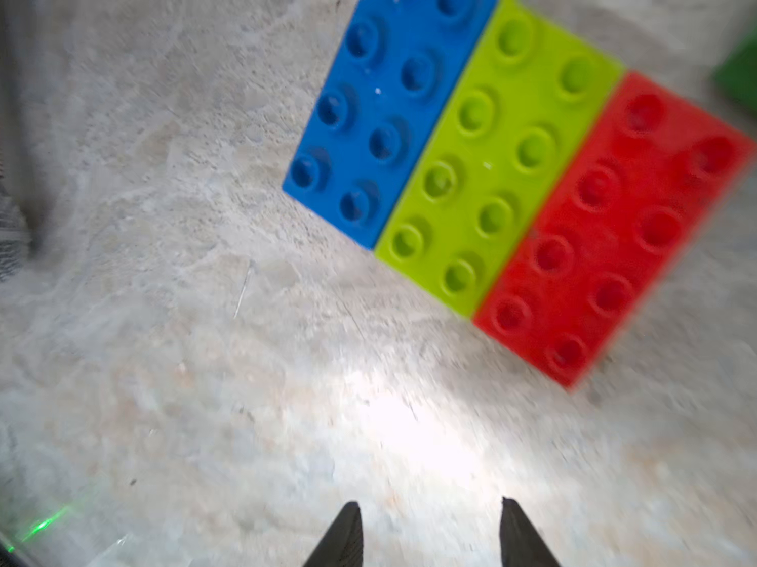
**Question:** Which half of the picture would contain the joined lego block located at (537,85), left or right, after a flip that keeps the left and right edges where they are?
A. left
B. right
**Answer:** B. right

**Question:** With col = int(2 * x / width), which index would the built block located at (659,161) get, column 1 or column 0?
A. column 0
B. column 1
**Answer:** B. column 1

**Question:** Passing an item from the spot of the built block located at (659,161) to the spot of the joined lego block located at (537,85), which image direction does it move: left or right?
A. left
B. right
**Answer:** A. left

